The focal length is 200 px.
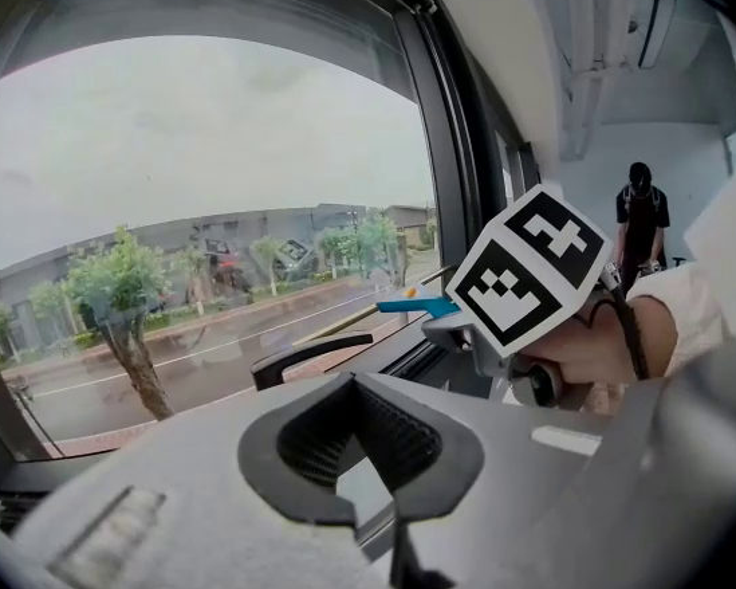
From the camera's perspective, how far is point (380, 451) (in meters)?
0.089

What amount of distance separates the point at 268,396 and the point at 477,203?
1.436ft

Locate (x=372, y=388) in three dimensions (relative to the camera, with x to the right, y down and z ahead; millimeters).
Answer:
(2, 44, 91)

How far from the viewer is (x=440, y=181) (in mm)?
361

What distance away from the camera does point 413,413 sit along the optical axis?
7.1 centimetres

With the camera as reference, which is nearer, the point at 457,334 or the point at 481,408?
the point at 481,408

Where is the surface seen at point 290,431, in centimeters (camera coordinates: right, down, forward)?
(-2.7, 5.0, 6.3)

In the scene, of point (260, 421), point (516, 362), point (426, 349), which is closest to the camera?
point (260, 421)

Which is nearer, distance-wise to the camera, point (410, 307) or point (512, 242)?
point (512, 242)

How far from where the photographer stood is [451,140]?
1.048ft

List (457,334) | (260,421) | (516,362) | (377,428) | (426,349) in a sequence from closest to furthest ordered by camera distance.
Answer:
(260,421) < (377,428) < (516,362) < (457,334) < (426,349)

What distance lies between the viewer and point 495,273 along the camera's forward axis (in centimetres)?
10.7

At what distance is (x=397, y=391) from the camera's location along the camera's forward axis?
0.089 m

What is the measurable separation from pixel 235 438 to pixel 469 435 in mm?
75

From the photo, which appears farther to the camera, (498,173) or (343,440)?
(498,173)

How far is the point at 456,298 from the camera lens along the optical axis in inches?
5.52

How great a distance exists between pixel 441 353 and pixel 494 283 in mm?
233

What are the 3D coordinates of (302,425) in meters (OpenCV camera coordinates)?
(-0.024, 0.051, 0.069)

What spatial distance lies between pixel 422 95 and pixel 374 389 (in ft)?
1.702

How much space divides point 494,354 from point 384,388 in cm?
9.2

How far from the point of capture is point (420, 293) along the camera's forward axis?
10.79 inches

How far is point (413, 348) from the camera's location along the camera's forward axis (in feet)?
0.960

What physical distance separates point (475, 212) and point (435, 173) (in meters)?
0.112
